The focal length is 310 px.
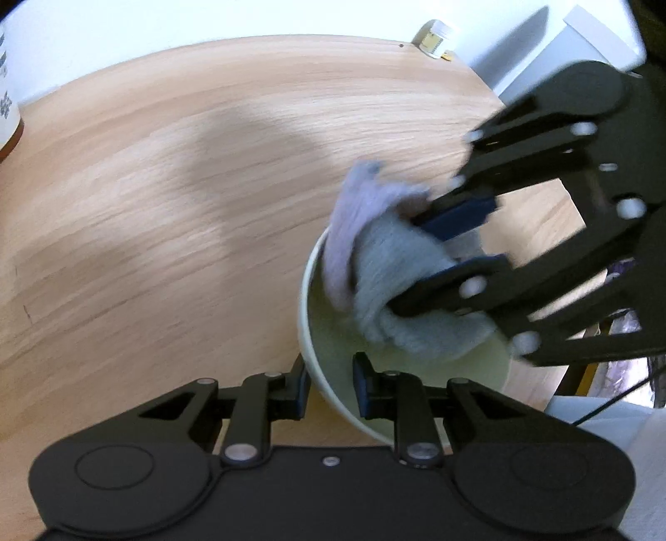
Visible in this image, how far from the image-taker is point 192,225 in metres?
0.164

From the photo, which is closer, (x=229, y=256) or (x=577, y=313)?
(x=577, y=313)

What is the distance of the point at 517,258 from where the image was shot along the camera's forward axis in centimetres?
25.7

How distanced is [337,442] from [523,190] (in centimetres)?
33.7

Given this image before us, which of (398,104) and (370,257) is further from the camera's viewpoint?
(398,104)

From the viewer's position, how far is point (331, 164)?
215mm

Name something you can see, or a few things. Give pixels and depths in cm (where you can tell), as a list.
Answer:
- small jar (435, 40): 33.5 cm
- cloth (383, 266): 9.8 cm
- pale green bowl (333, 354)
- wooden table (187, 187): 17.1 cm

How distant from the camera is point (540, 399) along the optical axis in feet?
0.701

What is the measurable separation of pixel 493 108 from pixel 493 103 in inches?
0.86

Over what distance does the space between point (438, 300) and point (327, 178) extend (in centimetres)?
14.4

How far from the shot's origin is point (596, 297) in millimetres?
58

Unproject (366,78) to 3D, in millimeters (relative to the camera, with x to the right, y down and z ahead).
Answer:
(34, -217, 277)

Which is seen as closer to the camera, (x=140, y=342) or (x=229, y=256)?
(x=140, y=342)

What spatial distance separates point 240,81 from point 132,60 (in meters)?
0.119

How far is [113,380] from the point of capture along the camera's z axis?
0.399 ft

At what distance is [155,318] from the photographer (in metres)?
0.141

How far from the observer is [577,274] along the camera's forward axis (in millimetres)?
64

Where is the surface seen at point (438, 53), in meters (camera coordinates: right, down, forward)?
(0.159, -0.349, 0.357)
